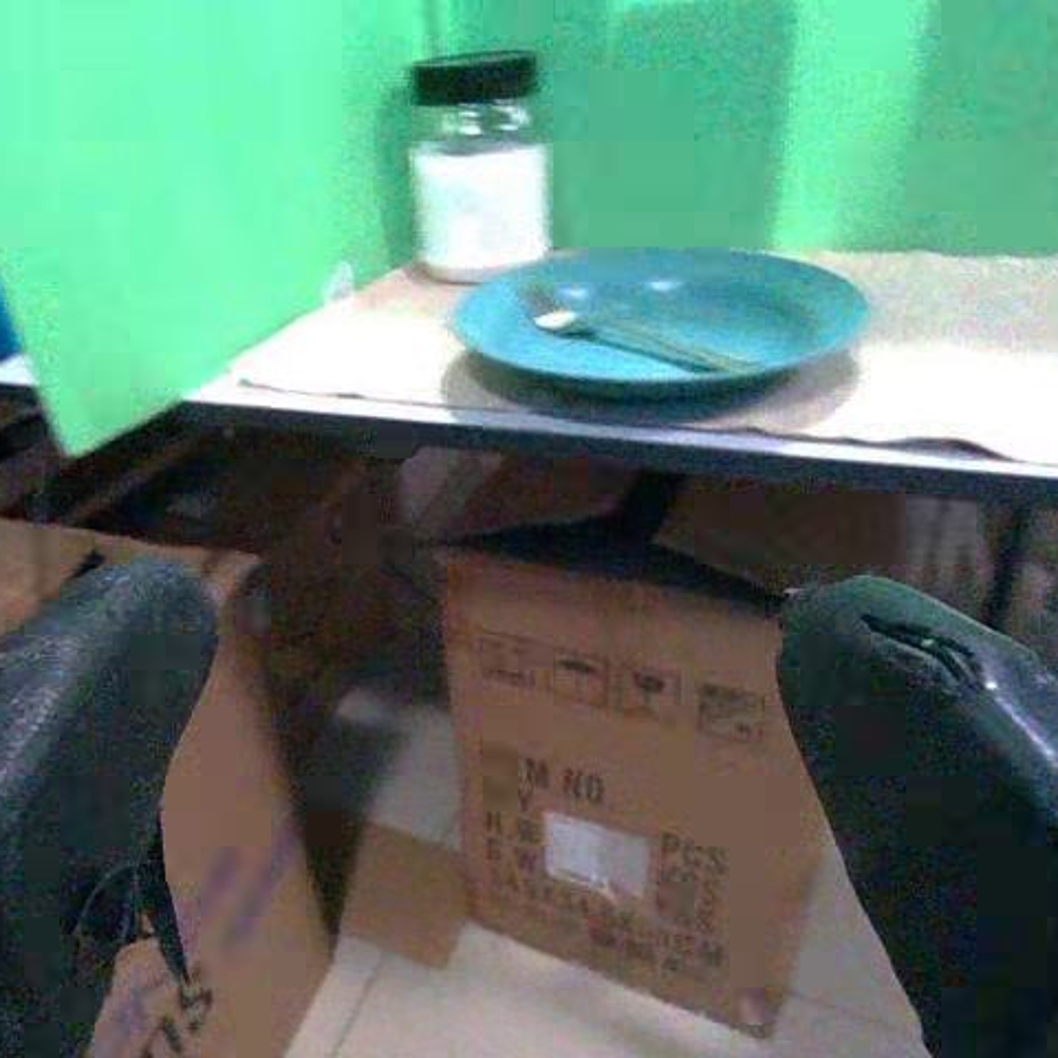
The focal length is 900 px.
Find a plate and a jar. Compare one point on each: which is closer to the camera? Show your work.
Plate: at (781, 314), depth ≈ 52.3 cm
Jar: at (479, 155), depth ≈ 63.7 cm
Compare the depths: 52.3 < 63.7
Answer: plate
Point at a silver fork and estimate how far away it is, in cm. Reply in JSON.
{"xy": [635, 336], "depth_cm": 53.8}
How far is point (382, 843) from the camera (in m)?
1.012
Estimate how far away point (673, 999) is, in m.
0.861
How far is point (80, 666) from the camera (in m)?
0.073
